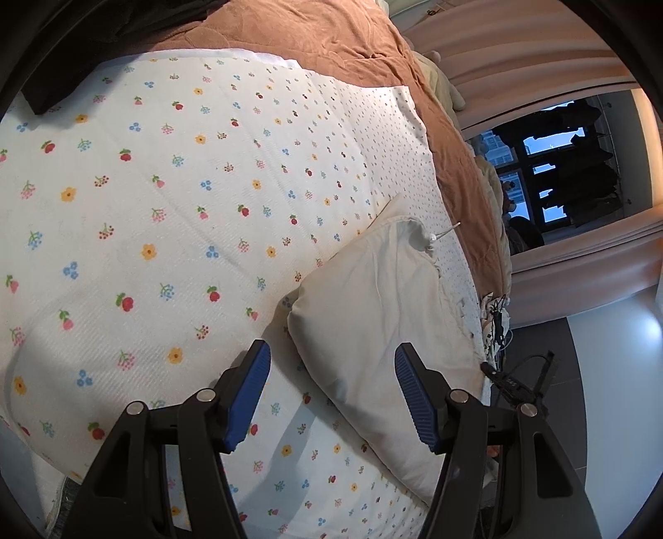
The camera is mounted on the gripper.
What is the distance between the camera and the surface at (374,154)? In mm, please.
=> 349
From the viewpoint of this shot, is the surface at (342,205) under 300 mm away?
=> yes
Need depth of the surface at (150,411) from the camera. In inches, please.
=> 2.5
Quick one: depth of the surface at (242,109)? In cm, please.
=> 14.5
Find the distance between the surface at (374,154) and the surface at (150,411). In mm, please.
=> 393
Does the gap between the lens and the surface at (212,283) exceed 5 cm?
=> yes
